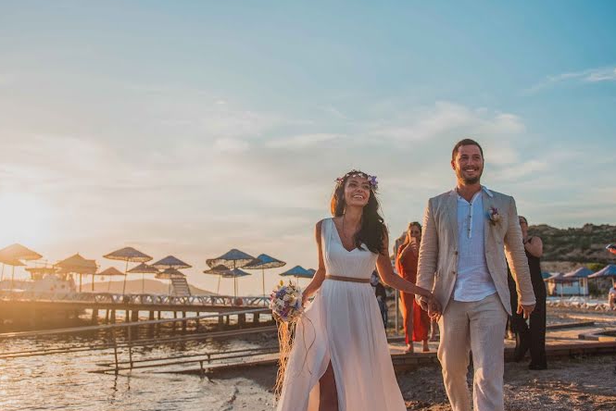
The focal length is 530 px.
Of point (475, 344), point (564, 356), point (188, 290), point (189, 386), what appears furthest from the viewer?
point (188, 290)

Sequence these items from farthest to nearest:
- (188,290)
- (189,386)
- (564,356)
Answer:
1. (188,290)
2. (189,386)
3. (564,356)

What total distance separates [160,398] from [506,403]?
17.5 ft

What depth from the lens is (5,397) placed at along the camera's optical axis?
8.77 m

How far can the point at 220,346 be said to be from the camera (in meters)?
22.0

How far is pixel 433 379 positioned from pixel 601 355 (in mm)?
2659

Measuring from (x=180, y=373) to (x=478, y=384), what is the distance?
8.71 m

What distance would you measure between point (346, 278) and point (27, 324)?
37010mm

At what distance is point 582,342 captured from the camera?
7947 millimetres

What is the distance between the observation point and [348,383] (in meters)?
3.74

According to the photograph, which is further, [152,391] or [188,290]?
[188,290]

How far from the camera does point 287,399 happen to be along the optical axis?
3.69m

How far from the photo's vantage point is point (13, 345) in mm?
21801

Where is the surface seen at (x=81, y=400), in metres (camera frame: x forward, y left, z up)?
(8.34, 3.59, -3.08)

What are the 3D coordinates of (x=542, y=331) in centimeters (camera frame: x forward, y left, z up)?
(690, -297, -160)

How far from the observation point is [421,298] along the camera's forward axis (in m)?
4.06

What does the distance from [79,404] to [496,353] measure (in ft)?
22.2

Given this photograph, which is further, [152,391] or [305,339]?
[152,391]

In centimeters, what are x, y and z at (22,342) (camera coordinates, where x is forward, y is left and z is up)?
(2410, 1312, -628)

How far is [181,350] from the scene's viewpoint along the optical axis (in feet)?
66.4

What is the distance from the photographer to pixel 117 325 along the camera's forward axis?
28.2 feet

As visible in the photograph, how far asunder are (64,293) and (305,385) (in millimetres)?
37712

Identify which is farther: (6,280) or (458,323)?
(6,280)
